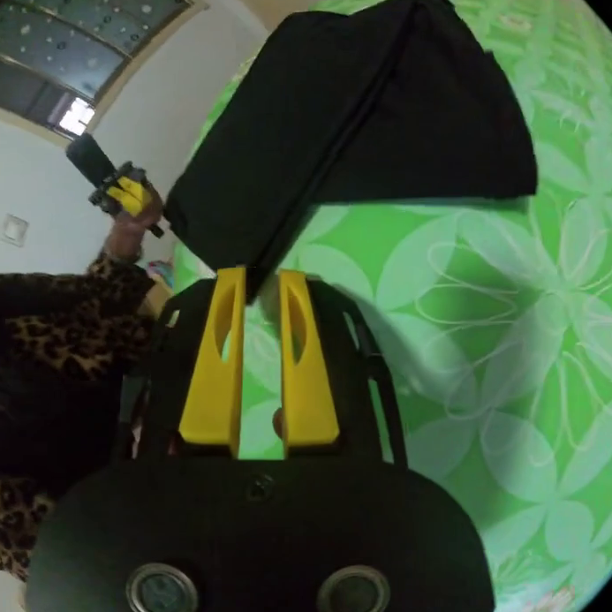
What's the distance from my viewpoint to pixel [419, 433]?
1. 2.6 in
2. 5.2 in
2. 5.2 in

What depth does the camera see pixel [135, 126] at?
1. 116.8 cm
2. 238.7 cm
1. 116.8 cm

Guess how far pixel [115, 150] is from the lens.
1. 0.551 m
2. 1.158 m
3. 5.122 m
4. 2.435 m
2. 1.158 m

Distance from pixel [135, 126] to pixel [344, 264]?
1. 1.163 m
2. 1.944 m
2. 1.944 m

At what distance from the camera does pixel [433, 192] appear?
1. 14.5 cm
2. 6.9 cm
1. 14.5 cm

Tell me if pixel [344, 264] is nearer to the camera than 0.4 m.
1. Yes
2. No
1. Yes

